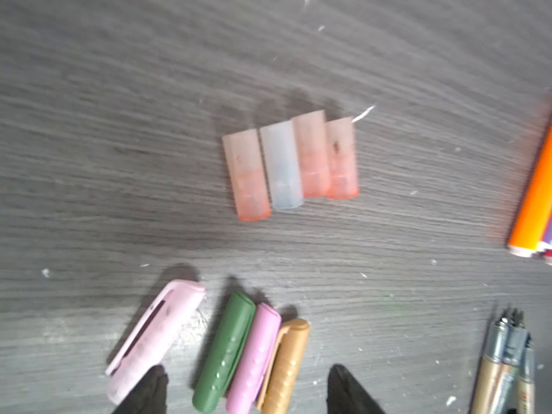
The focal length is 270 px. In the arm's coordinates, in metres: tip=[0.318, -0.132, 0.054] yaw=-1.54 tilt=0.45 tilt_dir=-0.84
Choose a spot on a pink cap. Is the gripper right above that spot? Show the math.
Pink cap: at (257, 351)
Going straight down, the gripper lands at: (210, 320)
Error right in the image ≈ 0.022 m
Error up in the image ≈ -0.015 m
Image right, in the arm's axes = (cos(yaw), sin(yaw)) = (cos(-1.54), sin(-1.54)) = (0.031, -1.000)
Image up, in the arm's axes = (-sin(yaw), cos(yaw)) = (1.000, 0.031)
Move = error right × image right + error up × image up = 0.022 × (0.031, -1.000) + (-0.015) × (1.000, 0.031) = (-0.014, -0.022) m
Goal = tip + move = (0.318, -0.132) + (-0.014, -0.022) = (0.304, -0.154) m
Length of the move = √((-0.014)² + (-0.022)²) = 0.026 m
Lined up (within 0.02 m)? 0.026 ≥ 0.02, so no
